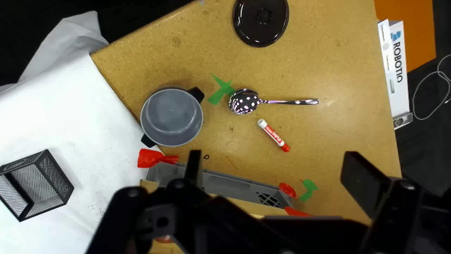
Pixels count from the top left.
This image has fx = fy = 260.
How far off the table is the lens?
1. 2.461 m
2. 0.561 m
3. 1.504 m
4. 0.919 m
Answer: 2. 0.561 m
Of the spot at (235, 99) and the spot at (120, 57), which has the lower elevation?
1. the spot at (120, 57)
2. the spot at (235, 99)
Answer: 1. the spot at (120, 57)
